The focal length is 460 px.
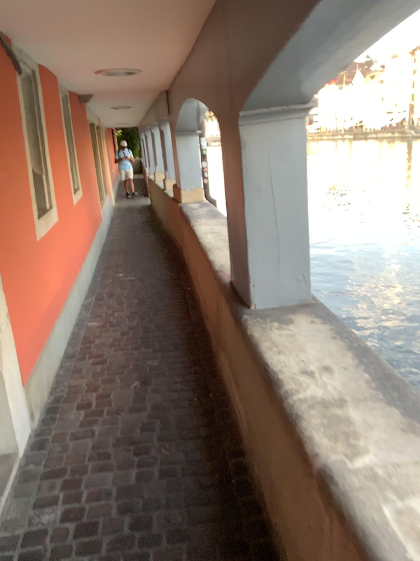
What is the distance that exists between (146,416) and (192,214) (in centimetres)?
272

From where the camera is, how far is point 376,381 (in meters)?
1.46

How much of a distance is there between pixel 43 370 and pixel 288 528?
73.7 inches

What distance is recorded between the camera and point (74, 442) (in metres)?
2.29

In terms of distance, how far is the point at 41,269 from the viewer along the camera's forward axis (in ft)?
9.60

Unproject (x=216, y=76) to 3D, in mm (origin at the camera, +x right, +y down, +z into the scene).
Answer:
(27, -937, 2127)

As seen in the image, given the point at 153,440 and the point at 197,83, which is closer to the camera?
the point at 153,440

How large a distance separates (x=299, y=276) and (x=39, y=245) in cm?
171

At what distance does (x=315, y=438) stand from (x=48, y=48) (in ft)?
8.60

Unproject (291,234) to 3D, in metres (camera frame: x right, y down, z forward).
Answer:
(0.36, -0.20, 2.08)

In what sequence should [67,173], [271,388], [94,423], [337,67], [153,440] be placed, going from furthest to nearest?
[67,173], [94,423], [153,440], [271,388], [337,67]

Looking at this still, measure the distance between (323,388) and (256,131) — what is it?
43.0 inches

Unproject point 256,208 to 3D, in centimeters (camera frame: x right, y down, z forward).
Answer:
(20, -31, 202)

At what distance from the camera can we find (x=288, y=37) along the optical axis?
1.18m

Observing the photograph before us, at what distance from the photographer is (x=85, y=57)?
303cm

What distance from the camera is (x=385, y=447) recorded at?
3.81ft

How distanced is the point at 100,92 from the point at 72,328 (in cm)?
264

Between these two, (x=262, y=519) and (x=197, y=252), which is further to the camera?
(x=197, y=252)

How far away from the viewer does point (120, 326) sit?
3.77 metres

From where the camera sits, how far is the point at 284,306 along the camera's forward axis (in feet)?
7.04

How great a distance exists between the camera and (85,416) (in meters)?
2.51

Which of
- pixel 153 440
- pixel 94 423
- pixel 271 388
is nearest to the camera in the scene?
pixel 271 388

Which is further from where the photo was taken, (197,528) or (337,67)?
(197,528)
